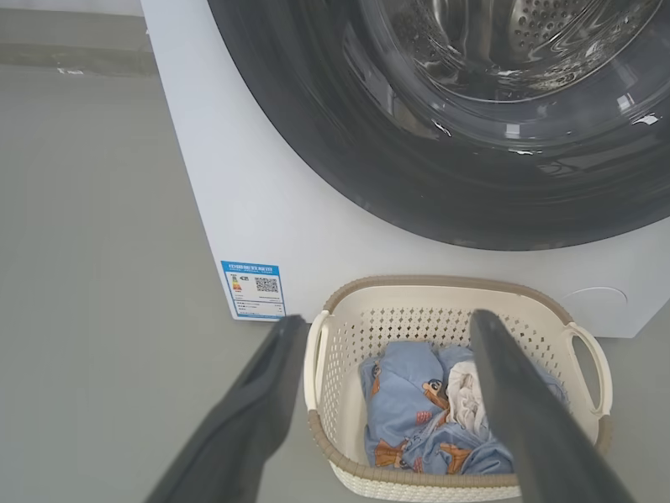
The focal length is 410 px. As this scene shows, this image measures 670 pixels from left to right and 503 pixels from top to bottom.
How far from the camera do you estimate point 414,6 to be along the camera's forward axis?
0.316 metres

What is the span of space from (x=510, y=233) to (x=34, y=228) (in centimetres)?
72.2

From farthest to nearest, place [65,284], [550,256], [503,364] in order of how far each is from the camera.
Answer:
[65,284], [550,256], [503,364]

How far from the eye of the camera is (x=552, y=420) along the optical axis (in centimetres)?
6.8

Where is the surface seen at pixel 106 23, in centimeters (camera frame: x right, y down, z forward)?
(-56.2, -56.6, 109.6)

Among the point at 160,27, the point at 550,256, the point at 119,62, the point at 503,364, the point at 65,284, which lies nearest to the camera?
the point at 503,364

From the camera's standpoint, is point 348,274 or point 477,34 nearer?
point 477,34

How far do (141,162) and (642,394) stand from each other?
3.033 feet

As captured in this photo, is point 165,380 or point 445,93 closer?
point 445,93

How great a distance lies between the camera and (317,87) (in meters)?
0.314

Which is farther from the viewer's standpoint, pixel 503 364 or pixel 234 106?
pixel 234 106

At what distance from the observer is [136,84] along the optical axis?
1084mm

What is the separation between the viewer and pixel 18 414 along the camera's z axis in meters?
0.505

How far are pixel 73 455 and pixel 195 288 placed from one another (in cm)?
23.8

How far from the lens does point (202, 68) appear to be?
337 mm

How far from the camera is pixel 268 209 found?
430 mm

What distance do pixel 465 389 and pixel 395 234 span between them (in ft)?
0.601

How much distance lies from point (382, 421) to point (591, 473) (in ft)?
1.345

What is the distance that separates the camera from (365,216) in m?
0.424

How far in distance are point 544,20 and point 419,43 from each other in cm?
11.0

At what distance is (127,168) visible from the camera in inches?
32.71

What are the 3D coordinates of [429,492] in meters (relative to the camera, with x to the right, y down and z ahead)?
(0.082, 0.211, 0.355)

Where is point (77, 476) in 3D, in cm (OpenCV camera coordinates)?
(-26.1, 23.0, 45.8)
